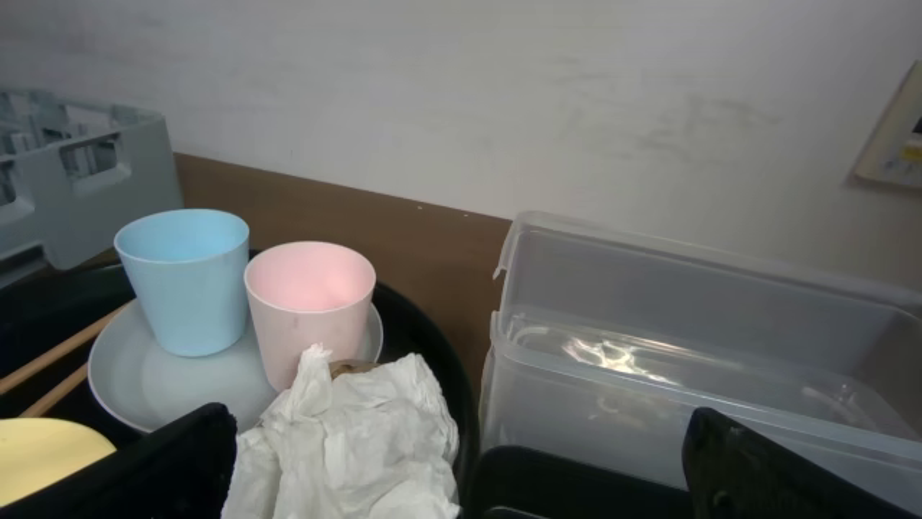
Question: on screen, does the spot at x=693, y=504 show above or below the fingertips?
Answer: Below.

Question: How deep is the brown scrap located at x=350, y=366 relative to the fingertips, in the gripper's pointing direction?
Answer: 153 mm.

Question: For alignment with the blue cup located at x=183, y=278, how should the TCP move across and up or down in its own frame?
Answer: 173 mm left / 62 mm down.

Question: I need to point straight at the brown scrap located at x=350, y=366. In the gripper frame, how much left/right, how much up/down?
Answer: 64 mm left / 102 mm down.

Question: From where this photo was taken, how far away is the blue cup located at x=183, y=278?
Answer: 292 mm.

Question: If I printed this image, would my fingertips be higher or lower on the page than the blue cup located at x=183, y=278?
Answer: Lower.

